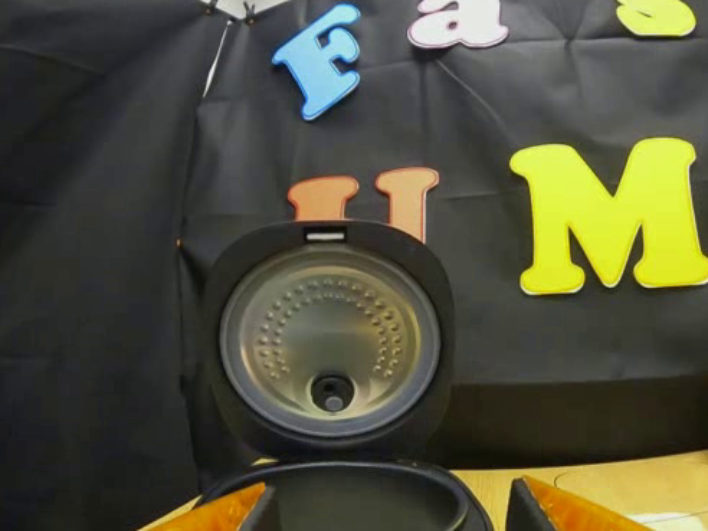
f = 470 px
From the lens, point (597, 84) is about 703 millimetres away.
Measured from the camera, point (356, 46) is 976 millimetres away.
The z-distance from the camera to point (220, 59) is 1135 millimetres.
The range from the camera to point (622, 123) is 673 millimetres.
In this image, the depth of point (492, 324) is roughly 735 millimetres.
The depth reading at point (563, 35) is 749 millimetres.
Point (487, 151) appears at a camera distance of 795 millimetres.
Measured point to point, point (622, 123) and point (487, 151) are 262 millimetres apart.
